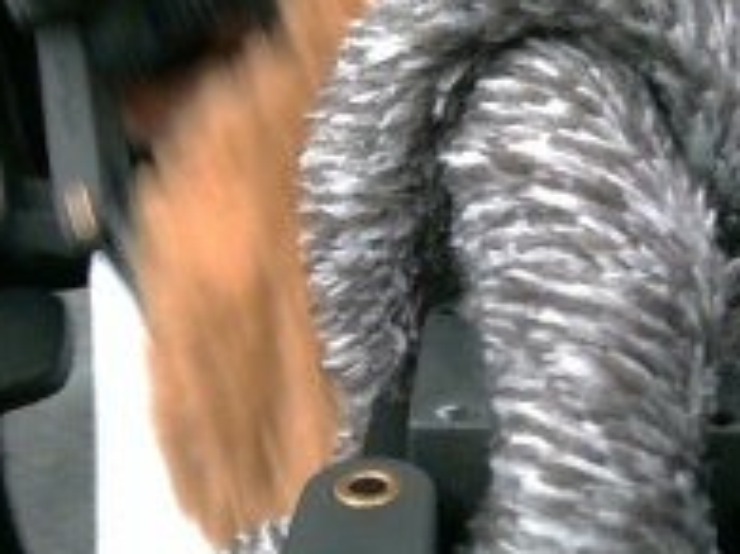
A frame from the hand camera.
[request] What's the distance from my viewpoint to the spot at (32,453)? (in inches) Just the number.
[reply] 57.1
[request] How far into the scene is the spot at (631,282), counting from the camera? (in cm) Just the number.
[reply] 7.6
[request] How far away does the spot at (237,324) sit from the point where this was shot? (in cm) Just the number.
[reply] 14.2
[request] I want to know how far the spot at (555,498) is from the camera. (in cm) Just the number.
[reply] 7.0
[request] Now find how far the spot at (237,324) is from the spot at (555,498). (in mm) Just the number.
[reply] 81
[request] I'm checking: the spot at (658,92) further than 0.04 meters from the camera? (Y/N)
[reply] Y
